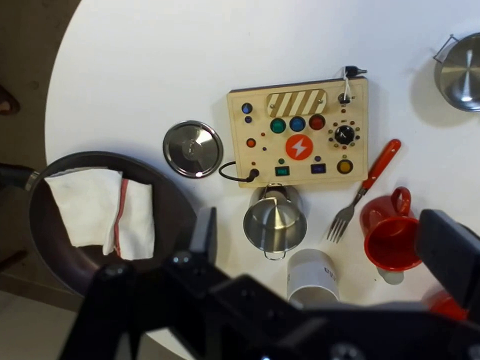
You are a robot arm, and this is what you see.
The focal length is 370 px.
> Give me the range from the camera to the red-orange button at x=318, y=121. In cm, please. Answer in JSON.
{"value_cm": 51.0}
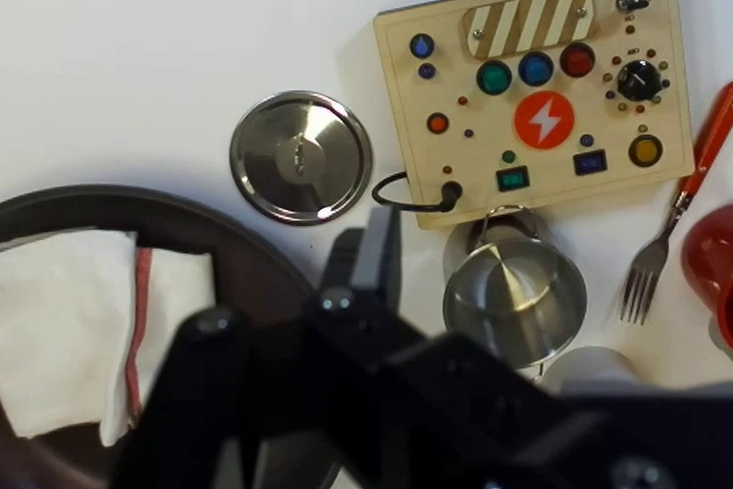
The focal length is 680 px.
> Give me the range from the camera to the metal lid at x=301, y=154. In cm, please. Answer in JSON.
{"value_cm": 48.1}
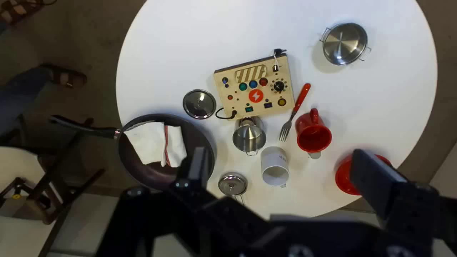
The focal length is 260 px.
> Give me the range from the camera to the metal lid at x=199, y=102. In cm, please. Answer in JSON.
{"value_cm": 77.3}
